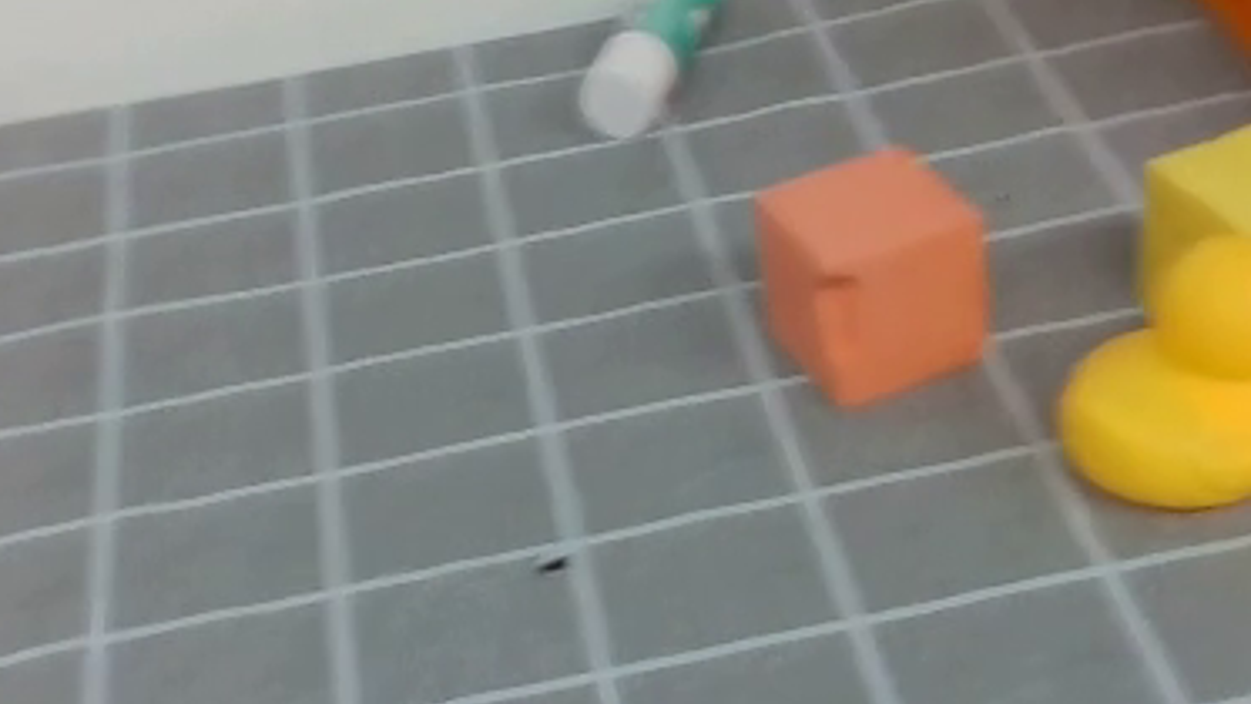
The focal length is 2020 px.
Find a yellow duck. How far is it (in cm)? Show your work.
Pixel: (1192, 410)
Endpoints: (1190, 249), (1190, 507)
Size in the image = 507 − 249 = 258 px
Actual size ≈ 4.8 cm
Depth = focal length × actual size ÷ size in the image = 2020 × 4.8 ÷ 258 = 37.6 cm
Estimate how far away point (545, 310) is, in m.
0.472
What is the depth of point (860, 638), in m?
0.376
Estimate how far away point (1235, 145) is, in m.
0.418
